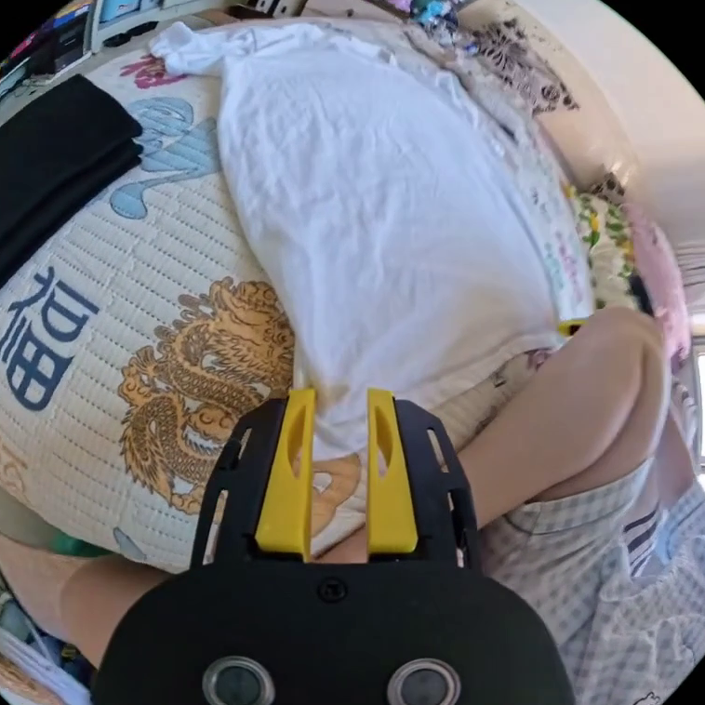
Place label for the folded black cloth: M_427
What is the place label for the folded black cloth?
M_427
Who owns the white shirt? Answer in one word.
Unknown
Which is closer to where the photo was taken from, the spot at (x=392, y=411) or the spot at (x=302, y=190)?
The spot at (x=392, y=411).
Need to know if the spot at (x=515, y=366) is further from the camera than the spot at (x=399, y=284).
Yes.
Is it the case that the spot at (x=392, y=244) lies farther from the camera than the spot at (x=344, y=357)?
Yes.
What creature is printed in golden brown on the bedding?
A dragon
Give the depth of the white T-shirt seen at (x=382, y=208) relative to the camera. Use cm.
20.8 cm.
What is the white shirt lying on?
A bed
